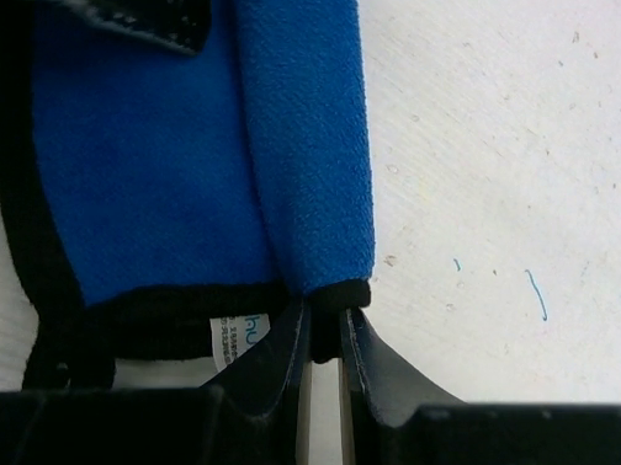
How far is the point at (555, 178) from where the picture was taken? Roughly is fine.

about 22 centimeters

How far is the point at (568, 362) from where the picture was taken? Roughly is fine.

about 21 centimeters

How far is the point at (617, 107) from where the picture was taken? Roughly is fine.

about 25 centimeters

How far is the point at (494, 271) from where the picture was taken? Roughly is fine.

about 20 centimeters

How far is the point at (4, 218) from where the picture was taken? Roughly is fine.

about 14 centimeters

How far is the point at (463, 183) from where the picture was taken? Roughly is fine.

about 20 centimeters

